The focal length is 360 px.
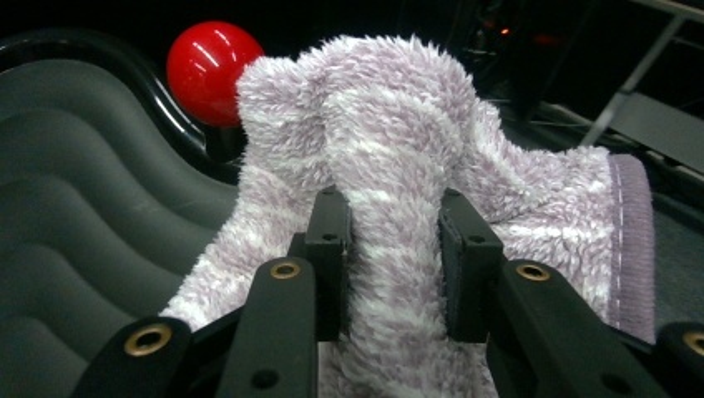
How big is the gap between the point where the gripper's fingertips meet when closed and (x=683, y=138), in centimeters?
159.6

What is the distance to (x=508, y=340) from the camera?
0.221ft

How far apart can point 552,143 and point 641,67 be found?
0.471 metres

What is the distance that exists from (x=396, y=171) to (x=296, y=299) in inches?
1.68

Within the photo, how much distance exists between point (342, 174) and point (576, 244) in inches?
2.64

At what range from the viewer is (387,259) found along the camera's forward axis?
0.085 metres

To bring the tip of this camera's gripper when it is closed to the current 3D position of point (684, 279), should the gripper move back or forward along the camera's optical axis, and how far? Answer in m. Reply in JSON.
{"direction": "forward", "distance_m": 1.088}

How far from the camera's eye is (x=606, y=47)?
133.4 centimetres

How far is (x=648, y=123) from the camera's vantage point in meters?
1.266

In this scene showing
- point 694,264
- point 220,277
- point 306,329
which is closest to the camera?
point 306,329

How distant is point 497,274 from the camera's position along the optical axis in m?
0.076

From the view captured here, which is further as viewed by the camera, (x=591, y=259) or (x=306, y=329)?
(x=591, y=259)

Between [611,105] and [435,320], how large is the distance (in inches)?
61.19

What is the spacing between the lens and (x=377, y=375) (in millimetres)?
81

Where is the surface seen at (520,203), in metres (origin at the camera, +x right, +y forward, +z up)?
(0.052, 0.111, -0.001)

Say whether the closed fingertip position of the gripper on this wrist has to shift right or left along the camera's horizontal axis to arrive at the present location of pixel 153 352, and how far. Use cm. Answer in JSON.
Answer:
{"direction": "left", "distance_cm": 3.9}

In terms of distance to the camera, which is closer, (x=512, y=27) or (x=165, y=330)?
(x=165, y=330)

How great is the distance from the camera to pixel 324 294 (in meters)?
0.079

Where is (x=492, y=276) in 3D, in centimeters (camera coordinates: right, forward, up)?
(3.0, 7.6, -1.6)

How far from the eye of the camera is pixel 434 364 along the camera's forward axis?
3.25 inches

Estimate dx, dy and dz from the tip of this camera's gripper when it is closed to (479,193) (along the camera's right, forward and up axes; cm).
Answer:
(3.2, 0.4, 0.8)

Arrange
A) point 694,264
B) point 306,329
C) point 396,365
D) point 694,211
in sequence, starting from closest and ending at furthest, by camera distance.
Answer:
1. point 306,329
2. point 396,365
3. point 694,264
4. point 694,211

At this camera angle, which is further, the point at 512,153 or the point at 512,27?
the point at 512,27

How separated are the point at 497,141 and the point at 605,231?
0.041 m

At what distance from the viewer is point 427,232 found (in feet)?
0.289

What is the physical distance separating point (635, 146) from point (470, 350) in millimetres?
2081

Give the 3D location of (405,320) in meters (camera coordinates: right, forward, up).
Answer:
(0.012, 0.082, -0.028)
